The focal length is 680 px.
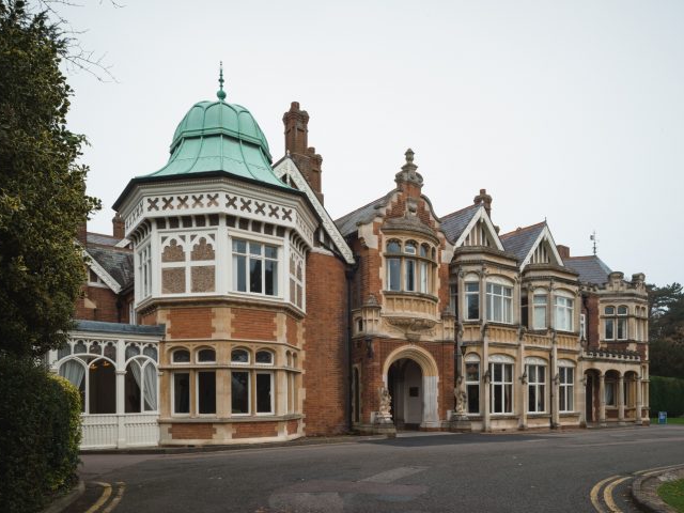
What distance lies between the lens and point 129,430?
20185mm

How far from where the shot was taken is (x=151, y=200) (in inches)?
848

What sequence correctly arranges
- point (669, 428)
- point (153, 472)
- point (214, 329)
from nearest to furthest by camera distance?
point (153, 472), point (214, 329), point (669, 428)

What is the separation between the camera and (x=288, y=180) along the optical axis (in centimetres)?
2597

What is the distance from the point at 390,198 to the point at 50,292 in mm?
18233

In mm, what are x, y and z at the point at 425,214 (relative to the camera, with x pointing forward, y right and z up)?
(28890, 3564, 1794)

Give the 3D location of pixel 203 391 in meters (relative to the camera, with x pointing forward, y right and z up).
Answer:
(20.80, -4.21, -4.11)

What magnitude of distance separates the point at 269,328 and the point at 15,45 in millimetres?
14171

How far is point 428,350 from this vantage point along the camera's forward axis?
2764cm

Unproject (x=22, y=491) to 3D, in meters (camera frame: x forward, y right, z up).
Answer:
(8.80, -4.09, -3.01)

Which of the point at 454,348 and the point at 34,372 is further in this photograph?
the point at 454,348

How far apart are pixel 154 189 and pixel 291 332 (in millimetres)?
6508

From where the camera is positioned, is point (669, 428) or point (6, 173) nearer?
point (6, 173)

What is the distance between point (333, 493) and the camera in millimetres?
10886

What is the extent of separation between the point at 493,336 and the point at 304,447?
42.9 ft

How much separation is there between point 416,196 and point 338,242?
14.0ft

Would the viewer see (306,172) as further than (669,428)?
No

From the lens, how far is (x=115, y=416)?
1997cm

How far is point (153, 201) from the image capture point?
21.5 meters

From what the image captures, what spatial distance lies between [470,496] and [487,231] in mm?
21695

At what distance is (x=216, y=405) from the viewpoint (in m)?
20.5

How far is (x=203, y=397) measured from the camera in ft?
68.1

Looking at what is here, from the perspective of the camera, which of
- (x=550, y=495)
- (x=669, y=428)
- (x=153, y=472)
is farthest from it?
(x=669, y=428)
